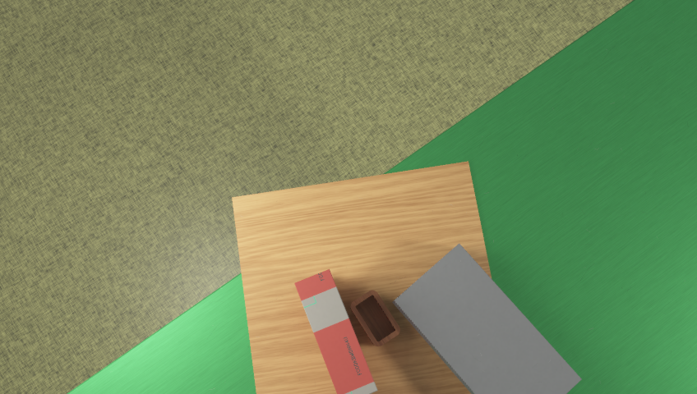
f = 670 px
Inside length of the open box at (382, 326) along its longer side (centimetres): 6.1
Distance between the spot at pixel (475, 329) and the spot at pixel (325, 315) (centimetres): 22.0
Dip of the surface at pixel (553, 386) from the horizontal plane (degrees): 0
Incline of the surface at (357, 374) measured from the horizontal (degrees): 0
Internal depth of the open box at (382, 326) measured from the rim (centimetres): 2.1
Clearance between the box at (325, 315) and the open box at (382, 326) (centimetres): 0.8
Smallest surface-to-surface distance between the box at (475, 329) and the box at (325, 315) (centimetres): 6.9
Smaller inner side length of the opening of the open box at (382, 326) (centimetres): 3.1
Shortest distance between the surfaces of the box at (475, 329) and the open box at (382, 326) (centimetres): 1.3
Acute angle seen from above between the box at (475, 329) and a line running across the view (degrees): 49
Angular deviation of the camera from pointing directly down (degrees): 12
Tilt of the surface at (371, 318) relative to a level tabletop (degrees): 0
